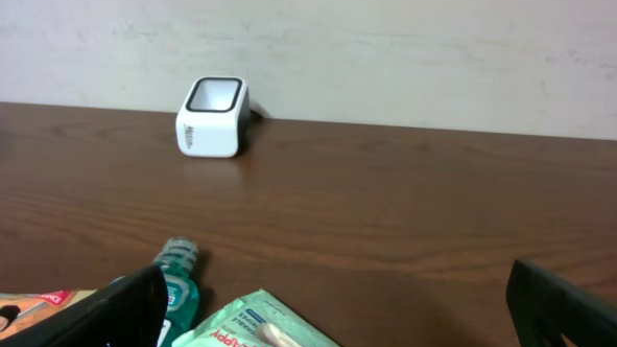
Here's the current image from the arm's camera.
Prompt: To line up with the Listerine bottle near (174,260), should the gripper head left or head right?
Response: left

Prompt: Which direction, right or left, would a robot push the Listerine bottle near (174,260) to get it to the packet near (26,308)?
Response: left

Prompt: Assuming the gripper stays put, which way should the pale green pack near (223,340) be moved to align with it? Answer left or right.
Response: right

Prompt: Down or up in the picture: which way must the Listerine bottle near (174,260) go to end up at the pale green pack near (223,340)?
Response: down

